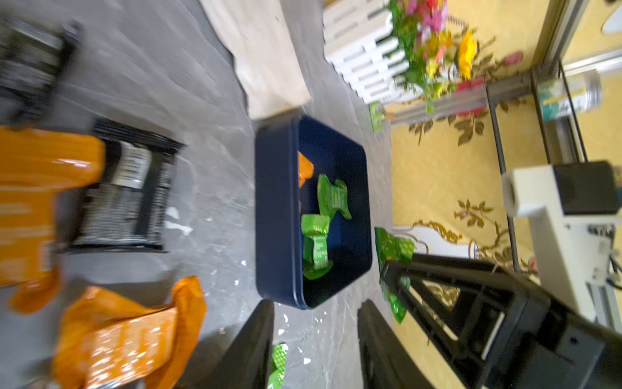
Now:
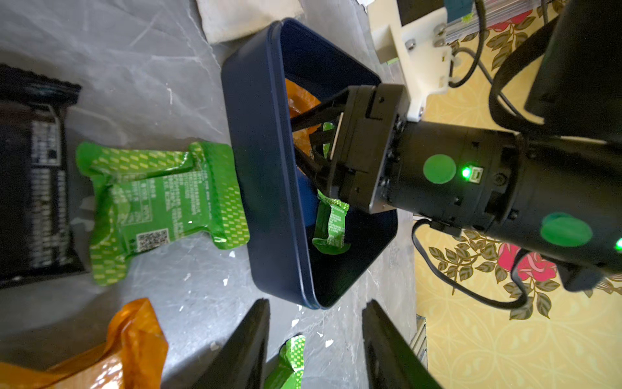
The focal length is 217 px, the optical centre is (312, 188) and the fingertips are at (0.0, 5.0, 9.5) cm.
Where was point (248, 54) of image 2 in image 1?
[275, 132]
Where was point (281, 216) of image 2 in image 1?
[283, 237]
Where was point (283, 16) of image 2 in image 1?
[298, 103]
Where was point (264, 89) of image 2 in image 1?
[283, 153]
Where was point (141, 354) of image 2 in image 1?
[187, 313]
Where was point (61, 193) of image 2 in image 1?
[166, 203]
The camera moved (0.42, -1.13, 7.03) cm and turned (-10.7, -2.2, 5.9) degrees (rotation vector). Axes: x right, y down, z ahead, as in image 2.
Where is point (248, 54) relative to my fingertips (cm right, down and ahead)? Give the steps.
In image 1: (275, 132)
Lens distortion: small, but non-square pixels can throw off triangulation
Estimated depth ≈ 13.9 cm
Right of the camera ≈ -4.1 cm
Down from the camera ≈ -8.0 cm
Offset = (right, down, depth) - fingertips = (-4.1, -8.0, 13.9) - (0.0, 5.0, 9.5) = (-4.1, -13.0, 4.4) cm
Would closing now pinch that exact spot? no
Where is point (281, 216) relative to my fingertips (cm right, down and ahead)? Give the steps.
In image 1: (283, 237)
Lens distortion: small, but non-square pixels can throw off triangulation
Estimated depth ≈ 14.3 cm
Right of the camera ≈ -2.0 cm
Down from the camera ≈ 1.7 cm
Offset = (right, down, depth) - fingertips = (-2.0, 1.7, 14.3) - (0.0, 5.0, 9.5) = (-2.0, -3.3, 4.8) cm
Would closing now pinch that exact spot? no
